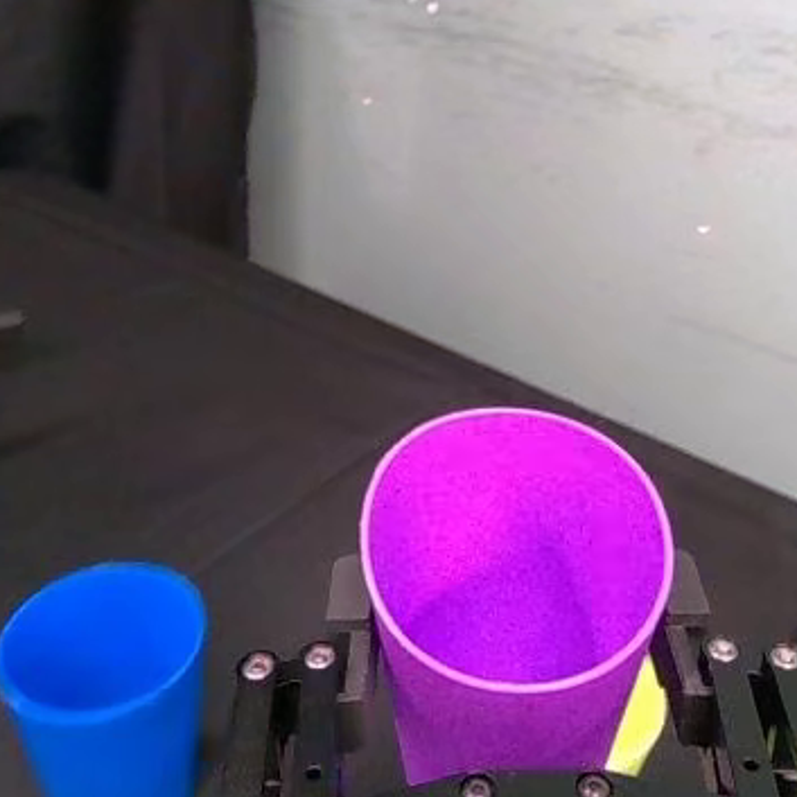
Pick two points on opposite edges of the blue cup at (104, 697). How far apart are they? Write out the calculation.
True size ~ 6.0 cm
Endpoints: (1, 697), (202, 697)
Size in pixels = 202 - 1 = 201 px
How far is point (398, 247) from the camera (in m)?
0.999
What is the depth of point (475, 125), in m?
0.881
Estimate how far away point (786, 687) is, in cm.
14.7
